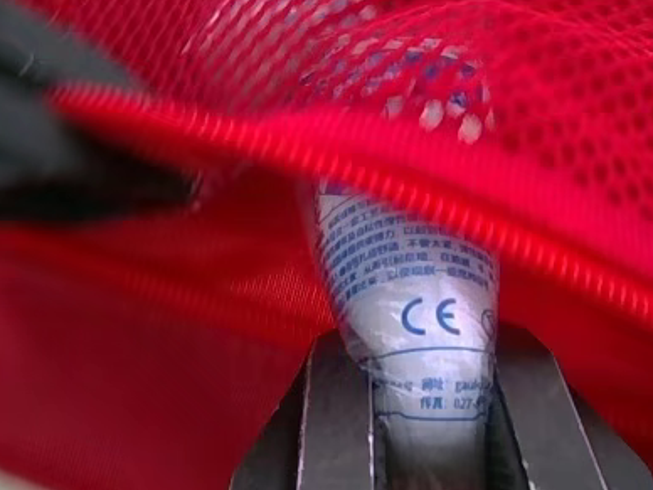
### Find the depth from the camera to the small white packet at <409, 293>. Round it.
7 cm, roughly.

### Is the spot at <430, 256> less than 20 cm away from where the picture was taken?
Yes.

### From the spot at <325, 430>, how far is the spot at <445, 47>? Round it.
Just about 5 cm.

